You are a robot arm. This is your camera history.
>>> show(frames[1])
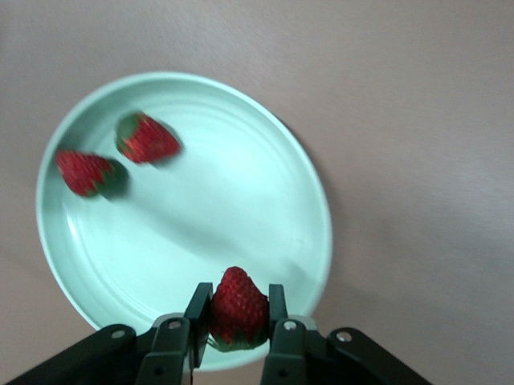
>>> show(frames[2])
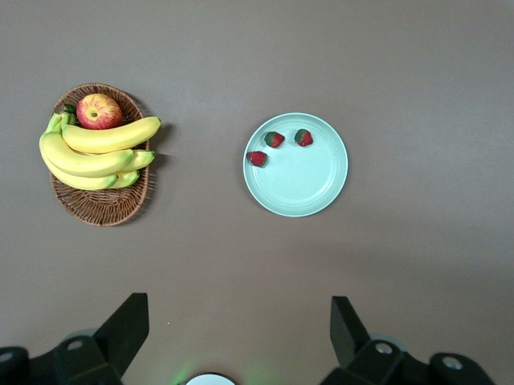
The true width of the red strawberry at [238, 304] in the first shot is 0.027 meters.
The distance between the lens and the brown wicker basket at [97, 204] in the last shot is 0.647 meters.
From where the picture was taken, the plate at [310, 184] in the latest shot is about 0.615 meters away.
